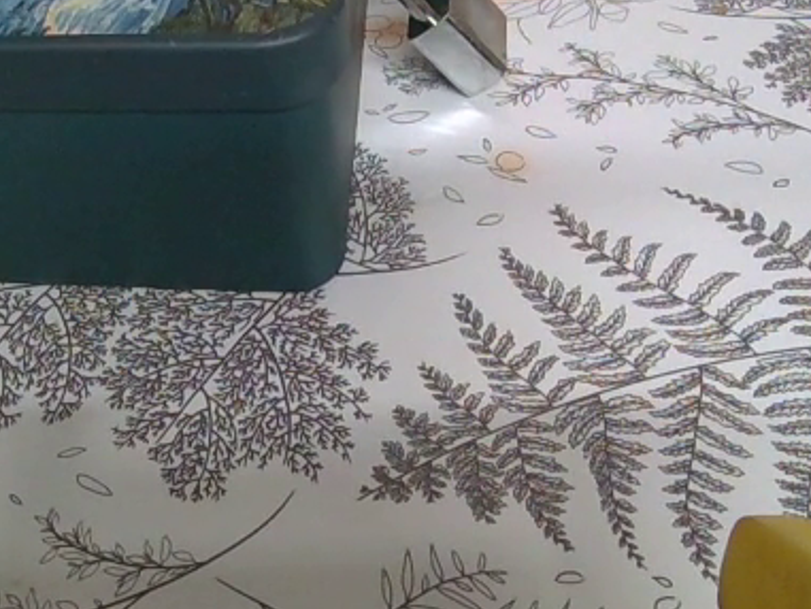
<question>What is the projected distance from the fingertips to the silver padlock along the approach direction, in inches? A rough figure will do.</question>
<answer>6 in.</answer>
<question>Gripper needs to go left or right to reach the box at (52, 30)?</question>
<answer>Left.</answer>
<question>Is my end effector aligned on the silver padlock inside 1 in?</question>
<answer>No.</answer>
